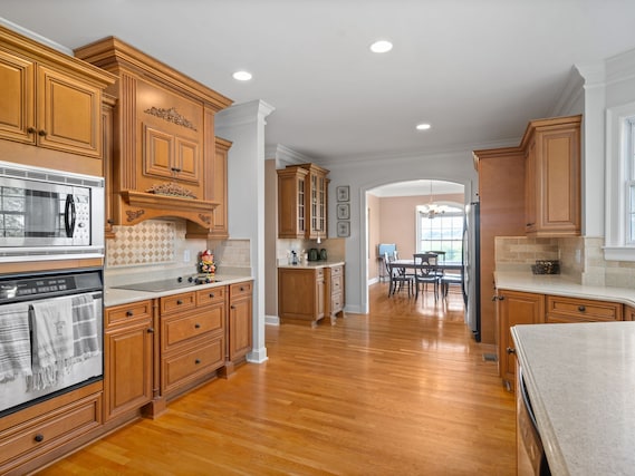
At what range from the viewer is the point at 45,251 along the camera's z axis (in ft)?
6.58

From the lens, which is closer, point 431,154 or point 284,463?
point 284,463

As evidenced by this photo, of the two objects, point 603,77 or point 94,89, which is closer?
point 94,89

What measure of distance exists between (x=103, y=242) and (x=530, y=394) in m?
2.31

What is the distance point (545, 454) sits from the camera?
2.58 ft

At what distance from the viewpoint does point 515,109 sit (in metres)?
4.19

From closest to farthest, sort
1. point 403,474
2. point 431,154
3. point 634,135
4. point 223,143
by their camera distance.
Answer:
point 403,474 → point 634,135 → point 223,143 → point 431,154

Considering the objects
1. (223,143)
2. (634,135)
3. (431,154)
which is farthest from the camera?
(431,154)

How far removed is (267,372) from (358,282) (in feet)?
10.3

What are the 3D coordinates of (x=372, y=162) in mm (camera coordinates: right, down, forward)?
(893, -1248, 6373)

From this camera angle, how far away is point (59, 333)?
2.03 metres

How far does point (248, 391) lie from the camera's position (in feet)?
10.3

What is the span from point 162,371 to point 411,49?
2939 millimetres

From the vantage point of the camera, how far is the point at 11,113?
6.26 feet

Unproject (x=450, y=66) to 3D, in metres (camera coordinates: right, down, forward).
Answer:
(1.05, -1.36, 3.10)

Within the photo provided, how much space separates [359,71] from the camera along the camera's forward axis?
316 cm

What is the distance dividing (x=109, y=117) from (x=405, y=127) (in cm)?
334

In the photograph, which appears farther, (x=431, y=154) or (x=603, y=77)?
(x=431, y=154)

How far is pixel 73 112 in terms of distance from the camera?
2191 mm

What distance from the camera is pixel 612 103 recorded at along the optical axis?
307 cm

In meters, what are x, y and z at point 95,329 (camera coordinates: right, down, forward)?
(-1.32, 0.54, 2.24)

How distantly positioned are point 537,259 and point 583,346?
3350mm

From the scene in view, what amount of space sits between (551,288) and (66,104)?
3512 millimetres
